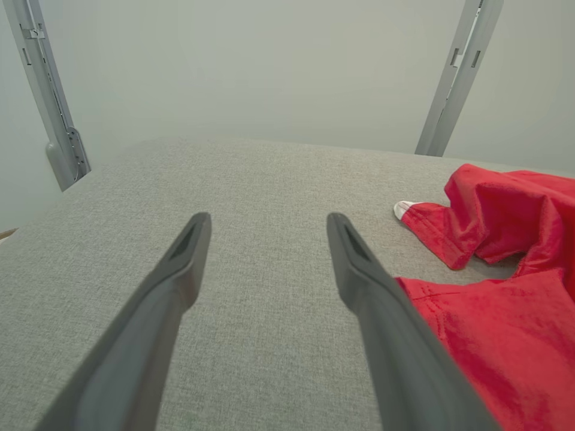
What's farther from the viewpoint: the garment at (530,287) or the surface at (297,159)?
Answer:
surface at (297,159)
Quick one: depth of the surface at (310,228), in meters? Just the number.
Answer:
0.292
Which is the far one, the surface at (320,206) or the surface at (323,316)?
Answer:
surface at (320,206)
Where along the depth axis is the surface at (253,91), counting from the camera, in meters? Just the number.
Answer:
0.714
In three-dimensional space, how far apart are the surface at (297,159) and the garment at (530,287), in meters? Just the number.
Answer:
0.287
In this picture, how far from the camera is the surface at (263,364), in meters? Just the number.
Answer:
0.191
From the surface at (323,316), how far is the surface at (489,261), in meters? Just the number.
Answer:
0.160
